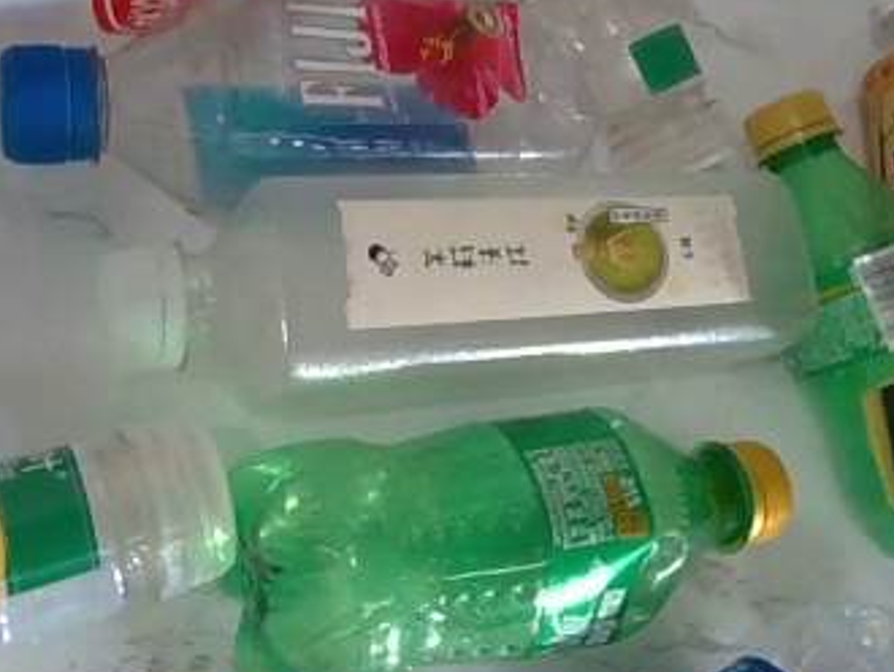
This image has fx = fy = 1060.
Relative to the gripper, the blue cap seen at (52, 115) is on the left.
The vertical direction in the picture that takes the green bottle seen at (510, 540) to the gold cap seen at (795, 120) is up.
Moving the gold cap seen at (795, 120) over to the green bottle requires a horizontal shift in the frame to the left.
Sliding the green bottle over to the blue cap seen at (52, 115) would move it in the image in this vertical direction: up.
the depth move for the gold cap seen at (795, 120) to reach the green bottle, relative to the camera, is closer
